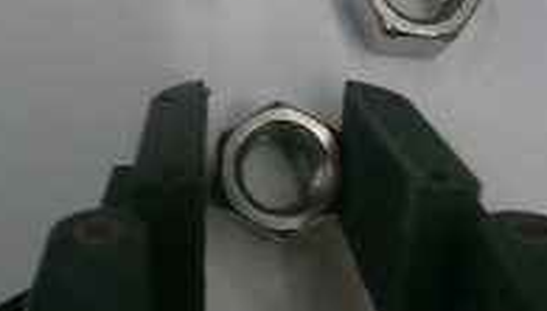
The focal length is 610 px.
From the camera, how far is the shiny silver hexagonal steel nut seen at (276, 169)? Approximately 112 mm
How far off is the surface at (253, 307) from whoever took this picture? Approximately 109 mm
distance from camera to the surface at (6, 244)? Approximately 106 mm
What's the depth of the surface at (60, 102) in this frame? Approximately 110 mm
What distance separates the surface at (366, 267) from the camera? Approximately 85 mm
